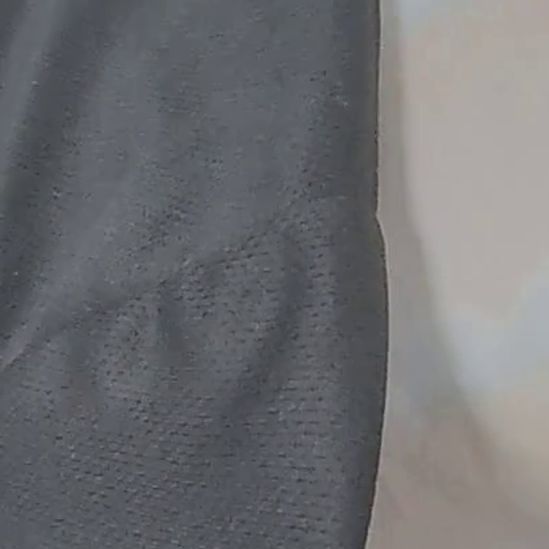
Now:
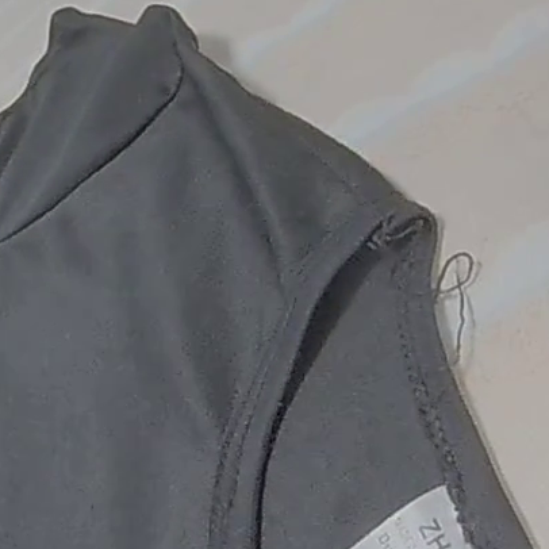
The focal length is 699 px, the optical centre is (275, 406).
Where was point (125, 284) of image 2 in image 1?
out of view
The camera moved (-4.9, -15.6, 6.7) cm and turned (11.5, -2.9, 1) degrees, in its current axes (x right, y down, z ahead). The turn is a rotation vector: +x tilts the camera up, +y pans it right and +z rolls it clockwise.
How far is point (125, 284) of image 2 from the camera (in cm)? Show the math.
Same point in image 1: out of view, so can't triangulate
Depth by eye ~ 22.9 cm
